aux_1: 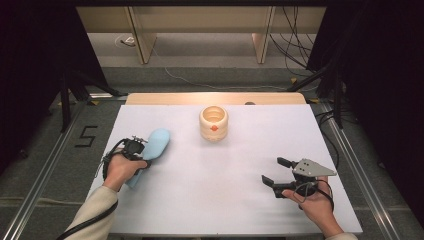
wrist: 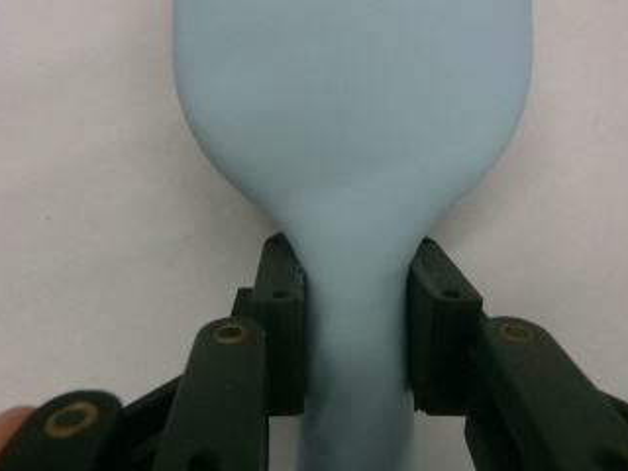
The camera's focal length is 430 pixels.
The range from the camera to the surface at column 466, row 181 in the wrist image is 8 centimeters.
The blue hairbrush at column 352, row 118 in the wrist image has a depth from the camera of 7 centimeters.
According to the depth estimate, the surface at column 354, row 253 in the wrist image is 8 centimeters from the camera.
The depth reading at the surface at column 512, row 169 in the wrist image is 13 centimeters.
